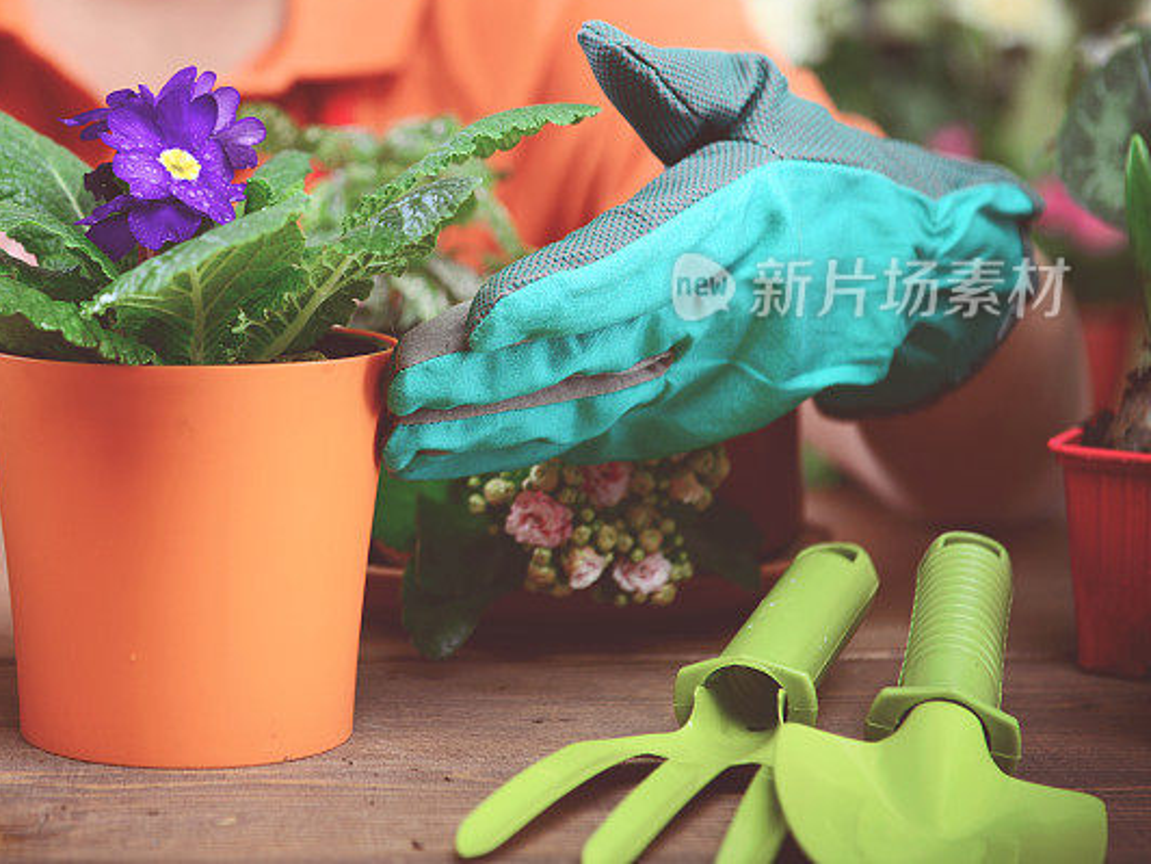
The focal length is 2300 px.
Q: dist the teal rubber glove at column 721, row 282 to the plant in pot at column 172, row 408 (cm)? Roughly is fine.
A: 17 centimetres
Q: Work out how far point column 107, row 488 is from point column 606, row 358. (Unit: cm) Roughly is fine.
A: 14 centimetres
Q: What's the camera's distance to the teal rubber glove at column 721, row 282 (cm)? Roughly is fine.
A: 63 centimetres
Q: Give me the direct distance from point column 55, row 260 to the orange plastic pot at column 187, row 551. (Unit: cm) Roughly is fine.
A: 8 centimetres
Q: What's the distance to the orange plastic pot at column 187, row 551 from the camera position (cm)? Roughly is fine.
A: 56 centimetres
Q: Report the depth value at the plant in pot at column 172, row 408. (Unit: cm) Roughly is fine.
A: 55 centimetres
